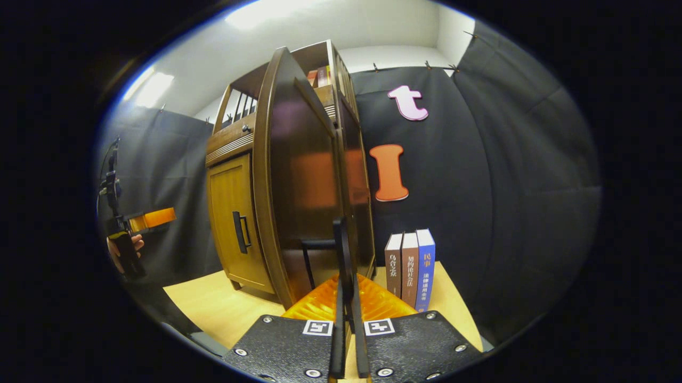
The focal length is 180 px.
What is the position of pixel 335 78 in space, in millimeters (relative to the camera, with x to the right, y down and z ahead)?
(-18, -376, 375)

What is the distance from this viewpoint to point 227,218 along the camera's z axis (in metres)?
0.465

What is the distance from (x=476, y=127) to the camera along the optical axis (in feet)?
2.053

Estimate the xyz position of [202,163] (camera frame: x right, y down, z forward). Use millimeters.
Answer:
(-1087, -284, 972)

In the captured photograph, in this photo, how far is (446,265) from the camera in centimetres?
70.5

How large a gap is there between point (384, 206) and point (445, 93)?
820 millimetres

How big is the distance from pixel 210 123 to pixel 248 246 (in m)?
1.386

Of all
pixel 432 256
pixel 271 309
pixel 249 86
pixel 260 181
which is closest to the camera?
pixel 260 181

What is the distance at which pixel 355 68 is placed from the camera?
0.827 metres

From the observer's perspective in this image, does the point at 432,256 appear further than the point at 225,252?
No

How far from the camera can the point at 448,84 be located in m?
0.642

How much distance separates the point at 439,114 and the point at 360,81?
1.677 ft

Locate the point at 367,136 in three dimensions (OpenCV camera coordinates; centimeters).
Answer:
(12.5, -33.1, 79.5)

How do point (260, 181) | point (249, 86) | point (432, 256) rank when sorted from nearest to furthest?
point (260, 181) → point (432, 256) → point (249, 86)

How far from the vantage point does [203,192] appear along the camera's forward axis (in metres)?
0.974

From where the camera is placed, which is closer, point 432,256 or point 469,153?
point 432,256

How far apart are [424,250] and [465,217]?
54.6 cm

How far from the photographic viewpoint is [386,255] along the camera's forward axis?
1.197 ft

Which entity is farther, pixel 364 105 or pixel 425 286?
pixel 364 105

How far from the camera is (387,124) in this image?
766 mm

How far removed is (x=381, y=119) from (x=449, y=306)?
3.077ft

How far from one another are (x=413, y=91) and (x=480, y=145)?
1.594 ft

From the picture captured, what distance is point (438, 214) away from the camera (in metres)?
0.721
